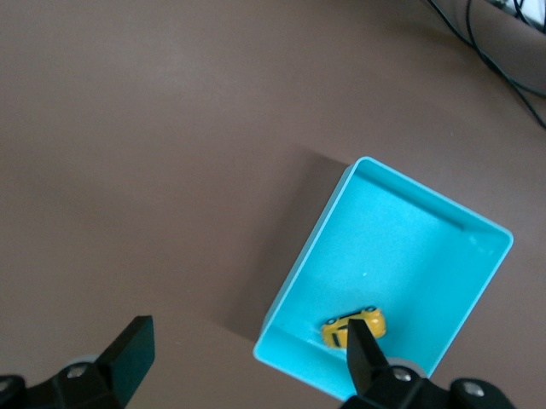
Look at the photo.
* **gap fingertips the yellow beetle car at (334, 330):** 0.41 m
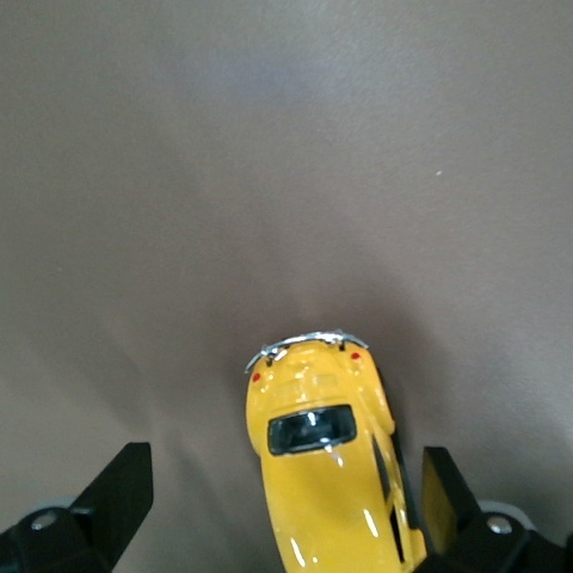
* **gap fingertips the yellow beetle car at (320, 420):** 0.04 m
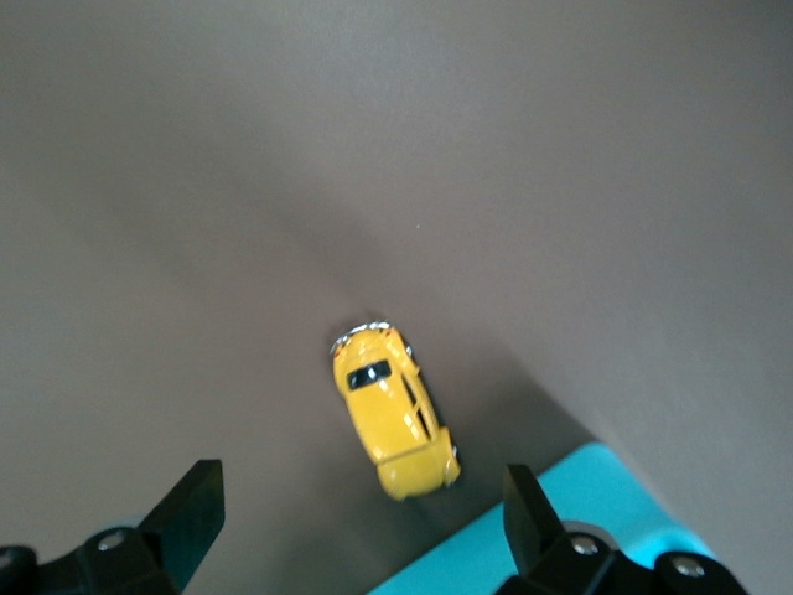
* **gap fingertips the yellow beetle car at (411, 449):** 0.11 m
